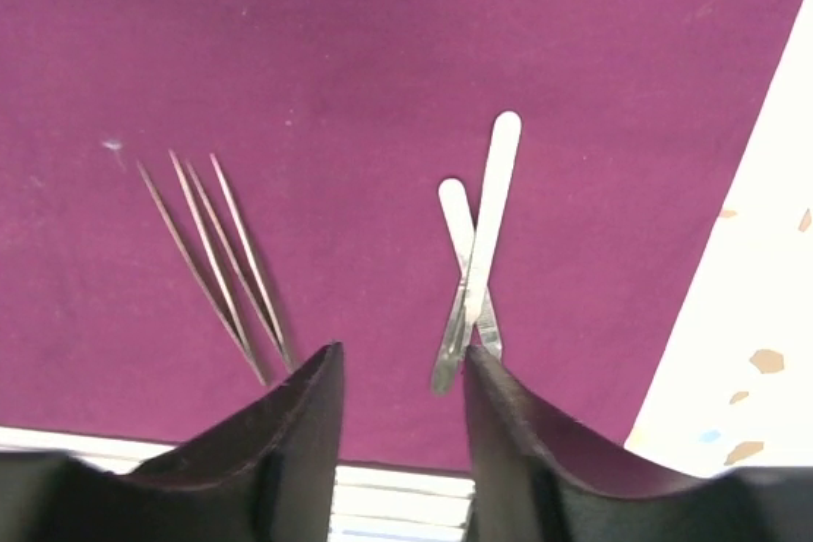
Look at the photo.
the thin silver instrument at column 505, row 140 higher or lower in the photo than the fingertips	higher
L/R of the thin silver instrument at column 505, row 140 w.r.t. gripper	right
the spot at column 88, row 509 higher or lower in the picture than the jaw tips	lower
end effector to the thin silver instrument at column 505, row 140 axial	5 inches
